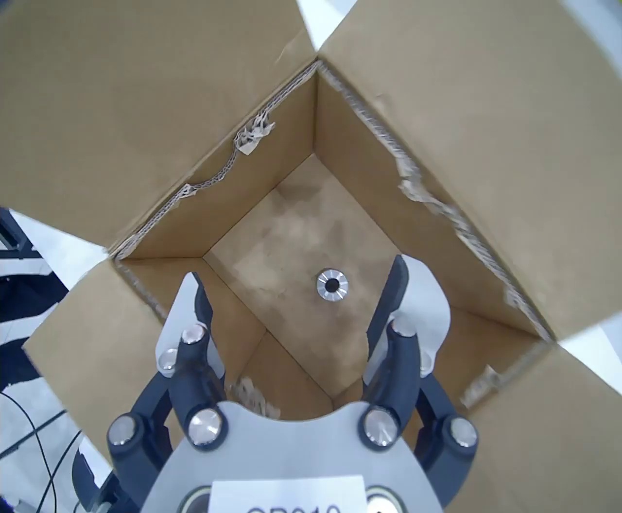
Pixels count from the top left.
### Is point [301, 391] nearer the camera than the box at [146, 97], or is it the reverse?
The box at [146, 97].

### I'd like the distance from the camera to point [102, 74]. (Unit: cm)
Roughly 10.8 cm.

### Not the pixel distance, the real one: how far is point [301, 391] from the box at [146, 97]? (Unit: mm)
Roughly 324 mm.

